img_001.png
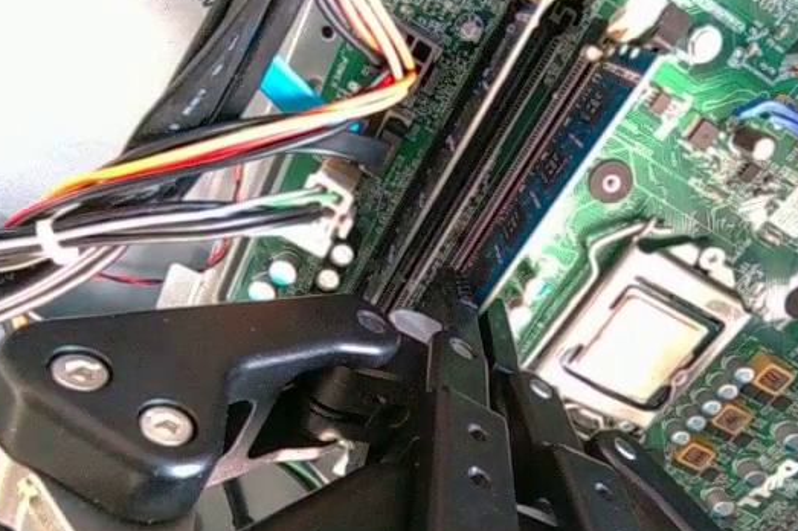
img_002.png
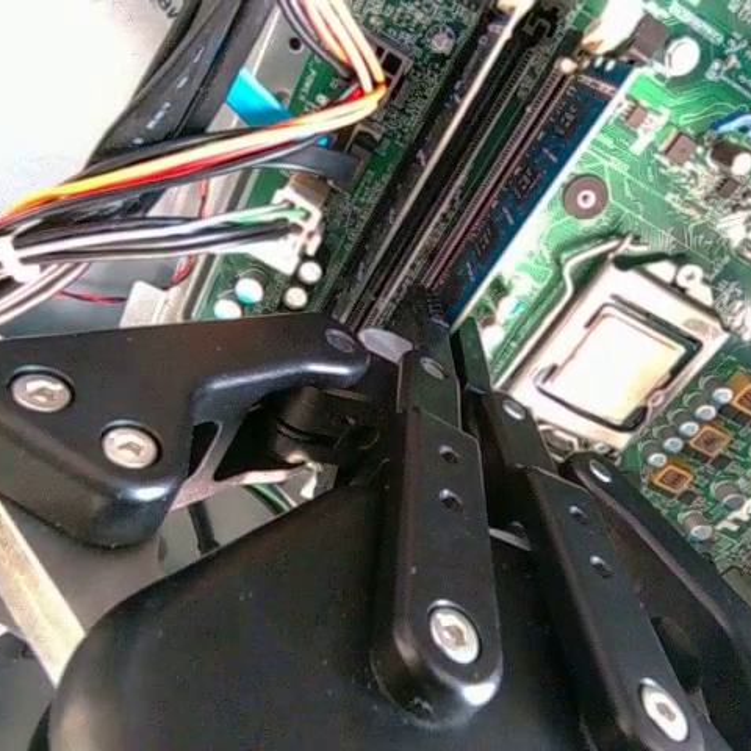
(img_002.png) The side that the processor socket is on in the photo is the right.
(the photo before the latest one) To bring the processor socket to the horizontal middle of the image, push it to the left.
